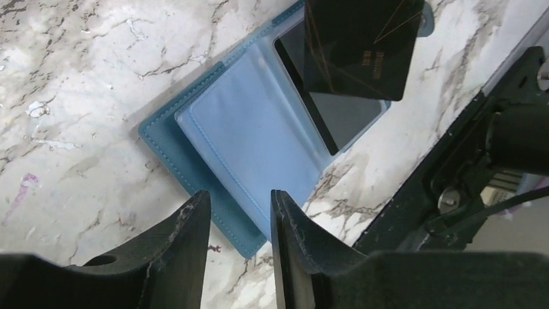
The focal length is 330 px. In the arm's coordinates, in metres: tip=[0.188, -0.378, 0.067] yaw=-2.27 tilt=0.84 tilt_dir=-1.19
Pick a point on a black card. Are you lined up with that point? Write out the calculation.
Black card: pixel (364, 3)
Where the gripper would land if lowered straight down: (218, 184)
Offset right in the image ≈ 0.056 m
Offset up in the image ≈ 0.086 m
Image right, in the arm's axes = (cos(yaw), sin(yaw)) = (cos(-2.27), sin(-2.27)) = (-0.644, -0.765)
Image up, in the arm's axes = (-sin(yaw), cos(yaw)) = (0.765, -0.644)
Move = offset right · image right + offset up · image up = 0.056 · (-0.644, -0.765) + 0.086 · (0.765, -0.644) = (0.030, -0.098) m
Target = tip + move = (0.188, -0.378) + (0.030, -0.098) = (0.218, -0.476) m
Length of the move = √(0.030² + (-0.098)²) = 0.102 m
Lined up (within 0.02 m)? 0.102 ≥ 0.02, so no
